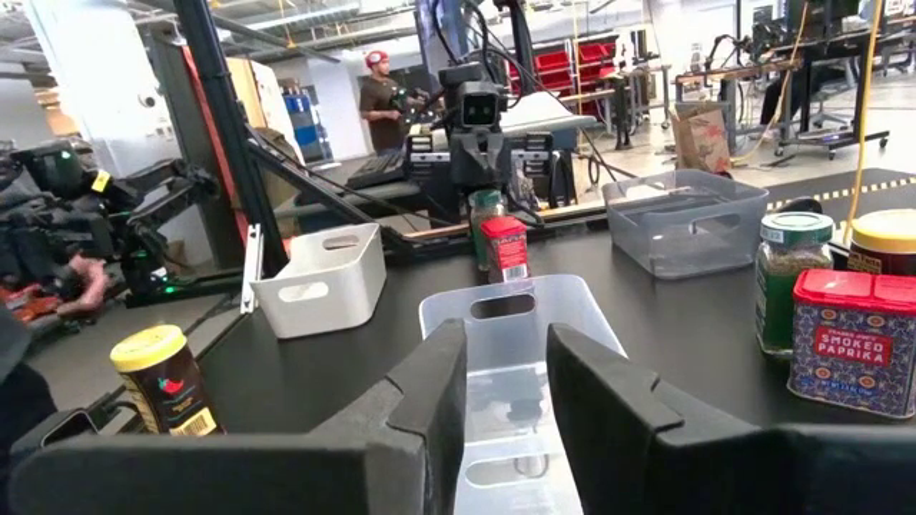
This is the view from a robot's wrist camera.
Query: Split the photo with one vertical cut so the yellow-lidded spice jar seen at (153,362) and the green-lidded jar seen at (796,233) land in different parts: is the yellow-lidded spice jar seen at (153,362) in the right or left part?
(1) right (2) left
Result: (2)
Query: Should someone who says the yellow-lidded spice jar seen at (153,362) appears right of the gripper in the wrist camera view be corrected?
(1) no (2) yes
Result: (2)
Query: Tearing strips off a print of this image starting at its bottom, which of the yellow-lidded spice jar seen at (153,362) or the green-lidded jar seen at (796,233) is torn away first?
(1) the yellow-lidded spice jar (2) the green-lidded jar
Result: (1)
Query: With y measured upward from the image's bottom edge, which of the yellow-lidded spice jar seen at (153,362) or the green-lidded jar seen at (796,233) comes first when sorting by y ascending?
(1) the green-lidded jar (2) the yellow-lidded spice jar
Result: (2)
